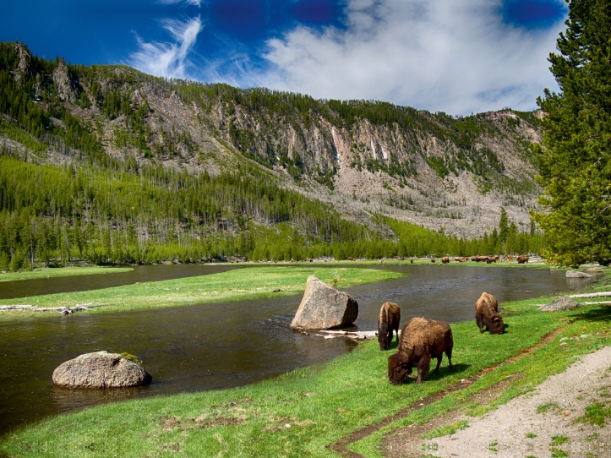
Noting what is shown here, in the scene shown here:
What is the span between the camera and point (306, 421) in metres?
14.6

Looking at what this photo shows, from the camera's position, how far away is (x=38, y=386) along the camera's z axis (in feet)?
66.3

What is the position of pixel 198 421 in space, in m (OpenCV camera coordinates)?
(-3.98, 7.14, 14.69)

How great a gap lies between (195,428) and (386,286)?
55918 mm

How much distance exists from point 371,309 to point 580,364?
28.8 m

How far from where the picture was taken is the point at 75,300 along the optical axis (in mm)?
50312

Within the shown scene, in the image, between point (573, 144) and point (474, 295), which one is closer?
point (573, 144)

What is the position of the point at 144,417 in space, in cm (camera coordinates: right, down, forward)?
(-623, 730, 1528)

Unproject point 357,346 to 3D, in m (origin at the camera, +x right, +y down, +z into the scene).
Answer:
(3.65, 8.21, 27.49)

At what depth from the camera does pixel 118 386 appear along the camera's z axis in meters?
20.4

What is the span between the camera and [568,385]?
13.7 meters

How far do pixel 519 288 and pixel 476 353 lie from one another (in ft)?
136

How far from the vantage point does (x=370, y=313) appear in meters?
41.7

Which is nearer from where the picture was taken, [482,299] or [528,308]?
[482,299]

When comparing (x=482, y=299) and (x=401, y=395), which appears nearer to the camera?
(x=401, y=395)

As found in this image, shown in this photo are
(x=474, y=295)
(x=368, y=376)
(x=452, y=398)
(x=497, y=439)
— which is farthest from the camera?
(x=474, y=295)

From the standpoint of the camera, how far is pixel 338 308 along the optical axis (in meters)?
34.4

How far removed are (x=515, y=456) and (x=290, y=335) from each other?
2325 cm

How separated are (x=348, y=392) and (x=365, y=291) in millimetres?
43933

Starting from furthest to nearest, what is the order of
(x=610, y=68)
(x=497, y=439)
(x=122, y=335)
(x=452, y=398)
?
(x=122, y=335) > (x=610, y=68) > (x=452, y=398) > (x=497, y=439)

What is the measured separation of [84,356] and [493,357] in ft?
71.3

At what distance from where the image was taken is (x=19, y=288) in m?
70.4

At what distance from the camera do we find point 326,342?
29.7m
